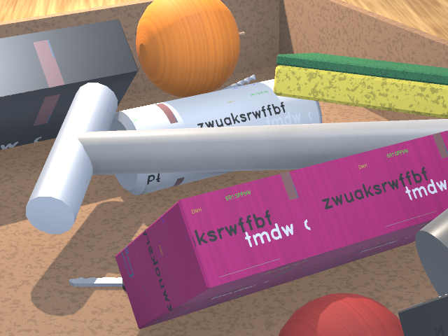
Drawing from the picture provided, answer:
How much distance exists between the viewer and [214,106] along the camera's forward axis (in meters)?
0.618

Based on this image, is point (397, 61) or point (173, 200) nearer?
point (173, 200)

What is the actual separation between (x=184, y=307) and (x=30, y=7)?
65.4 cm

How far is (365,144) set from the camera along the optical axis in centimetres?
53.0

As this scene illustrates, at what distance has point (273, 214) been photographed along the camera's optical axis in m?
0.422

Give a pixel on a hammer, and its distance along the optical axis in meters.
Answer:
(187, 150), 0.548 meters

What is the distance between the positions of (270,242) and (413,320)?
116mm

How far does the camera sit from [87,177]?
552mm

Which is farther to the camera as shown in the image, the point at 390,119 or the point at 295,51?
the point at 295,51

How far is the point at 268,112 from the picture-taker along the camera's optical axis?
628 millimetres

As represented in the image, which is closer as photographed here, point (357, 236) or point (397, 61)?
point (357, 236)

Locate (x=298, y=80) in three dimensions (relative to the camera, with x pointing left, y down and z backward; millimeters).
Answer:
(-44, -51, -581)

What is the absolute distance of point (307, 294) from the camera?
511mm

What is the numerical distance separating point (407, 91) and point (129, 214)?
179mm

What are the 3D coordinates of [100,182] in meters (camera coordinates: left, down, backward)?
(0.079, 0.009, -0.637)

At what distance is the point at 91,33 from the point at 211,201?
26.7 cm

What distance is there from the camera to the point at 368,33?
0.725 m

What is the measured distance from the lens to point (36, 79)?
2.031 ft
